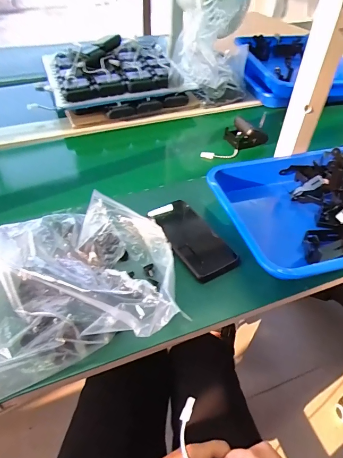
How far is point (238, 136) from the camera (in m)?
0.69
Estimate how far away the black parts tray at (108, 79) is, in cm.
82.6
